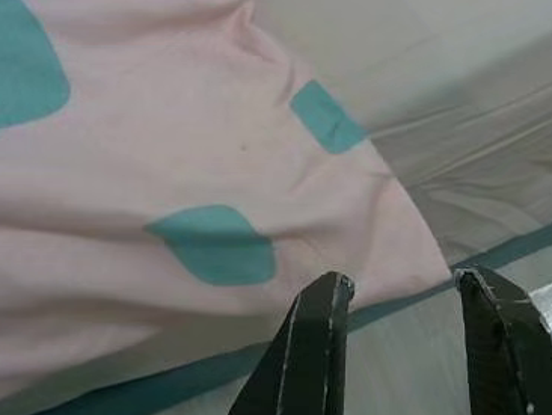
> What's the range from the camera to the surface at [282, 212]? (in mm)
217 millimeters.
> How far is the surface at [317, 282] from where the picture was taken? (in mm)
103 millimeters.
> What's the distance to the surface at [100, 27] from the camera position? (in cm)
22.2 centimeters.
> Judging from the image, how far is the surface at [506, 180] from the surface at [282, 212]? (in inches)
8.5 inches.
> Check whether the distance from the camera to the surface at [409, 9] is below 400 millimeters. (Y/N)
Y.
